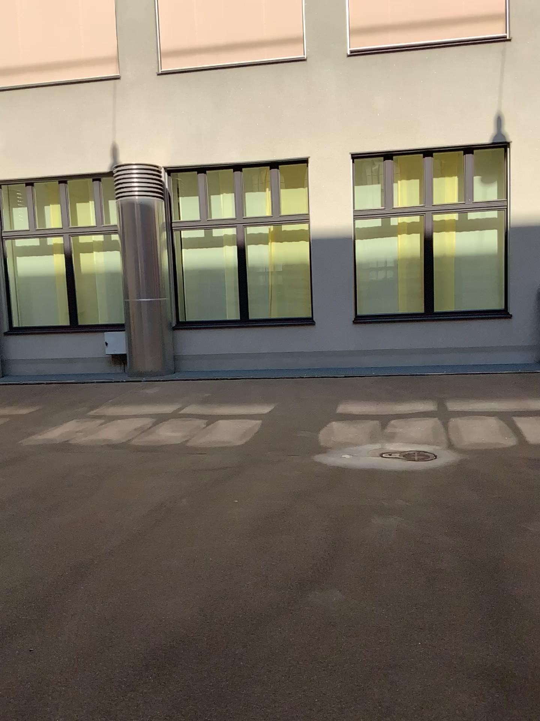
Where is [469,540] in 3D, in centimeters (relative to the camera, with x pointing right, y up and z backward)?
(113, -103, -340)

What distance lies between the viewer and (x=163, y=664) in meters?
2.32

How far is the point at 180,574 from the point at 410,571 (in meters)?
1.18

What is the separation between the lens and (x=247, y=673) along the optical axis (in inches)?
88.2

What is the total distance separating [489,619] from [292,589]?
89 cm

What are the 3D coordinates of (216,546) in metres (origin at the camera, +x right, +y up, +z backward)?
(-0.31, -1.08, -3.45)

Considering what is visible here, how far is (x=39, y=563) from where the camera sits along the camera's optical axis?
131 inches

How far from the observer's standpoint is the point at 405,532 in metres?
3.59

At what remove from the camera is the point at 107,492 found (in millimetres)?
4543

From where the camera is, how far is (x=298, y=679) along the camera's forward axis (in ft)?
7.20

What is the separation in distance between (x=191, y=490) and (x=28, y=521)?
116 centimetres

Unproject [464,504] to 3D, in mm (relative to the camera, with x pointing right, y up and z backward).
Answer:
(1290, -974, -4012)

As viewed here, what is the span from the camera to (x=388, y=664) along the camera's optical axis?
7.43 ft

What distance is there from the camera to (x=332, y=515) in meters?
3.93

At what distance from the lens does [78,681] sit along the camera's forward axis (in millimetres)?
2229
